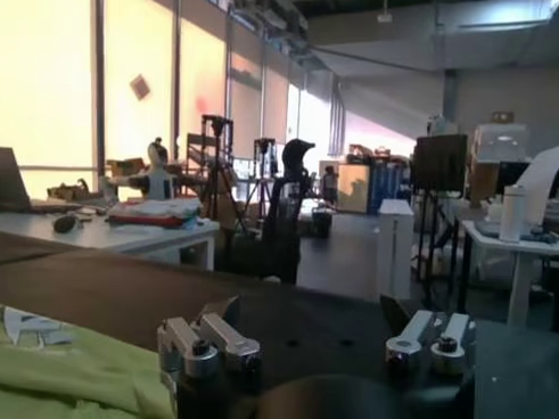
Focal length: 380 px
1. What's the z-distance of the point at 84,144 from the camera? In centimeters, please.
Roughly 426.9 centimeters
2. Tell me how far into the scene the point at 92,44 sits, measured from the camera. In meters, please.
Roughly 4.265 meters
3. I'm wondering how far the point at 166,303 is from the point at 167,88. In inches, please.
Roughly 205.7 inches
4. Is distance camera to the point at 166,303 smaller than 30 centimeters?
No
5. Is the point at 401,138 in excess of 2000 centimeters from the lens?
No
